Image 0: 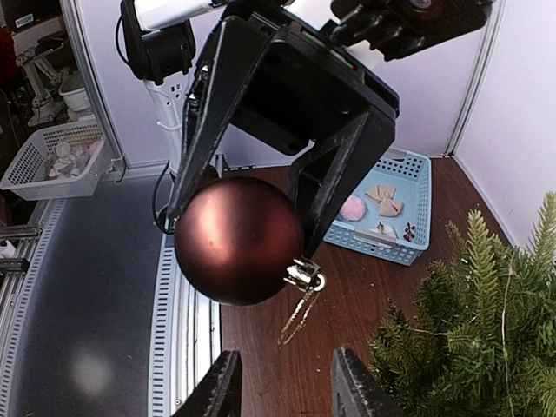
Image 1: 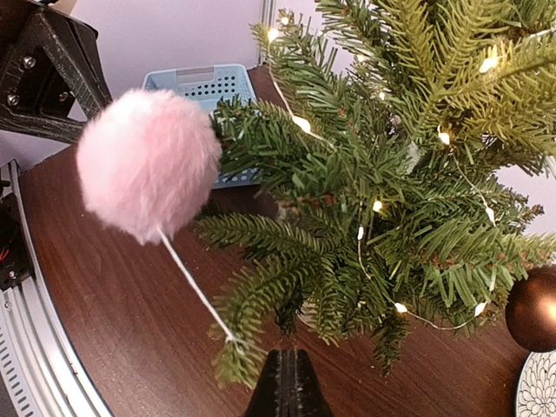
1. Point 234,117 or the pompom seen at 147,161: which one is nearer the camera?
pompom seen at 147,161
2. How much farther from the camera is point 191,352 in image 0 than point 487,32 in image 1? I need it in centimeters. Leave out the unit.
37
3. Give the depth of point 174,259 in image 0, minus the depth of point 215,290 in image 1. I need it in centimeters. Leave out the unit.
21
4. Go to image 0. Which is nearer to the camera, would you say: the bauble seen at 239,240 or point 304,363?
bauble seen at 239,240
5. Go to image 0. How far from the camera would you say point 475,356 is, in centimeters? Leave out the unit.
12
